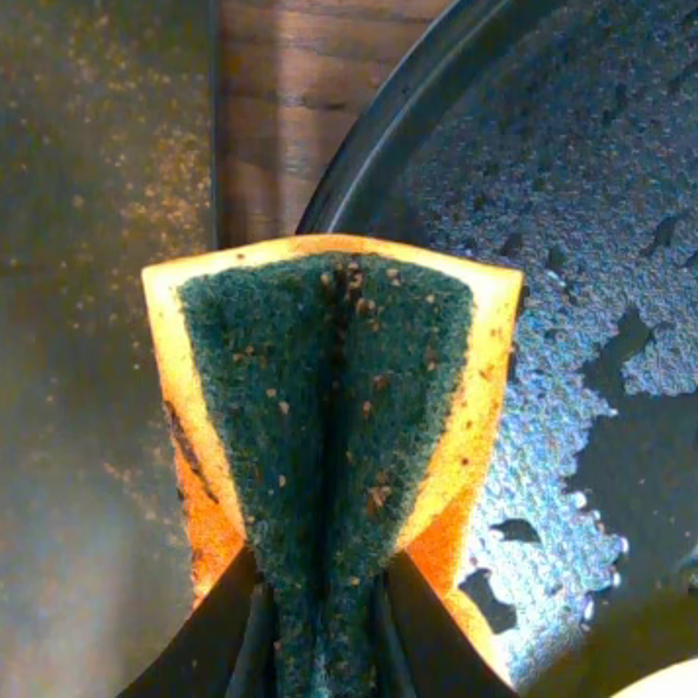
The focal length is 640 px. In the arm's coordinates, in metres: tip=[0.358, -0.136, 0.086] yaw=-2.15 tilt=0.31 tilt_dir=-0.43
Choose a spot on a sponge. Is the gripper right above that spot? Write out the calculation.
Sponge: pixel (331, 337)
Going straight down, the gripper lands at: (314, 573)
Error right in the picture ≈ 0.002 m
Error up in the picture ≈ 0.036 m
Picture right, in the arm's axes = (cos(yaw), sin(yaw)) = (cos(-2.15), sin(-2.15)) = (-0.547, -0.837)
Picture up, in the arm's axes = (-sin(yaw), cos(yaw)) = (0.837, -0.547)
Move = error right × picture right + error up × picture up = 0.002 × (-0.547, -0.837) + 0.036 × (0.837, -0.547) = (0.029, -0.021) m
Goal = tip + move = (0.358, -0.136) + (0.029, -0.021) = (0.387, -0.157) m
Distance to move = √(0.029² + (-0.021)²) = 0.036 m
Lined up (within 0.02 m)? 0.036 ≥ 0.02, so no
